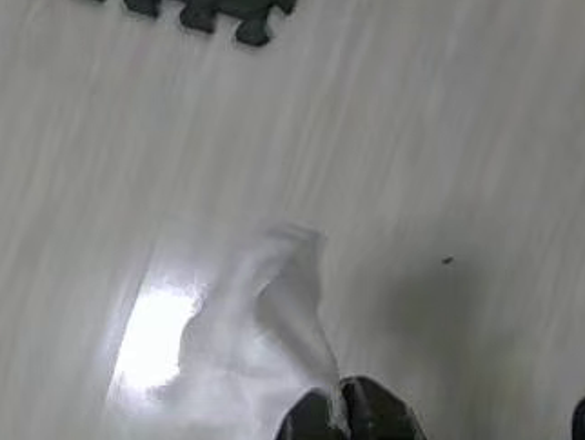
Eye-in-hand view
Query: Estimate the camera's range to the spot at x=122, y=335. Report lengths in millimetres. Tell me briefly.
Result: Along the camera's viewing axis, the spot at x=122, y=335 is 666mm out.
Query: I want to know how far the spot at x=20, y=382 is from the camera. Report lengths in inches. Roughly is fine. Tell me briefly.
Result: In this image, the depth of the spot at x=20, y=382 is roughly 26in.
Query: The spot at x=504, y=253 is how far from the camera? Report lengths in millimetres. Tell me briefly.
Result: The camera is separated from the spot at x=504, y=253 by 676mm.
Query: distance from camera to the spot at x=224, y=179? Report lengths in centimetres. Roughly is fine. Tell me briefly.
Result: From the viewpoint of this photo, the spot at x=224, y=179 is 69cm away.
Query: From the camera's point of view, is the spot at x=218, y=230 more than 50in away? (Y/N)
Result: N
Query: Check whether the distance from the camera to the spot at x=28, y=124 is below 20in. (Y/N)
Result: N
